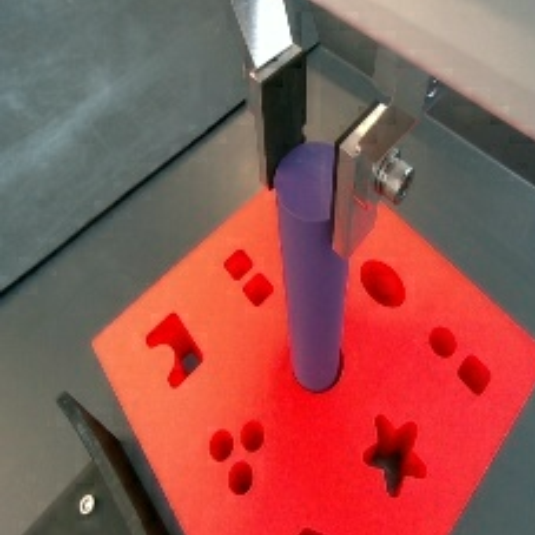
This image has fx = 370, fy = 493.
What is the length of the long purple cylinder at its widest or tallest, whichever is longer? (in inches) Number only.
5.2

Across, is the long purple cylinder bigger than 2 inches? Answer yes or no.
no

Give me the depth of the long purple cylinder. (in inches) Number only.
6.1

